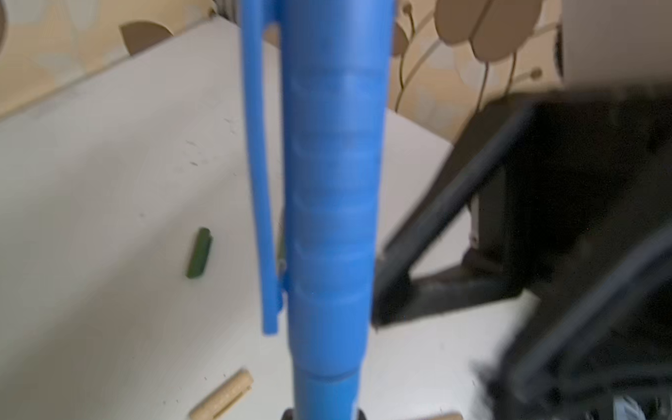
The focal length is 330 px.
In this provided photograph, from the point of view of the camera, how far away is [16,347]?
273 millimetres

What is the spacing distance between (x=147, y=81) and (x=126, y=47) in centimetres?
9.5

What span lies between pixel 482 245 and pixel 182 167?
1.337 ft

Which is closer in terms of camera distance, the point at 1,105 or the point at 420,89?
the point at 1,105

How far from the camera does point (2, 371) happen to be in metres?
0.260

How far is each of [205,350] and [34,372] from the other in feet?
0.457

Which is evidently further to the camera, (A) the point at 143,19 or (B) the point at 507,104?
(A) the point at 143,19

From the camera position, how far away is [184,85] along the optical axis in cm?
53.6

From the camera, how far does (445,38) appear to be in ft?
1.953

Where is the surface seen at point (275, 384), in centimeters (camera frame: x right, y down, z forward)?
(-5.9, 15.7, 30.5)

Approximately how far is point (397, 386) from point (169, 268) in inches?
10.55

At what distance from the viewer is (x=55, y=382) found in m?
0.264

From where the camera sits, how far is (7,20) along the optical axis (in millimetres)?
407

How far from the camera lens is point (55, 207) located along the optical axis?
0.360 metres

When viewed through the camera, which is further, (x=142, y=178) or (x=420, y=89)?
(x=420, y=89)

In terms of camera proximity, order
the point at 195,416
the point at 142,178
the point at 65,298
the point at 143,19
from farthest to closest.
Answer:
the point at 143,19 > the point at 142,178 > the point at 65,298 > the point at 195,416

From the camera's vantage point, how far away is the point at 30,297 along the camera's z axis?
29.8cm

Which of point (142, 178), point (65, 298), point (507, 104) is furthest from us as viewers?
point (142, 178)

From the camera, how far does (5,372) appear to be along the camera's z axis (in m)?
0.260

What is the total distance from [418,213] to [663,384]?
6.3cm

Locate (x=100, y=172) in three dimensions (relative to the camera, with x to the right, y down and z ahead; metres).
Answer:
(-0.289, -0.041, 0.401)

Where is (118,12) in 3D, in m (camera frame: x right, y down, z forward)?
(-0.339, -0.284, 0.529)

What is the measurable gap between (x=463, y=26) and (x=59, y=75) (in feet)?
2.037
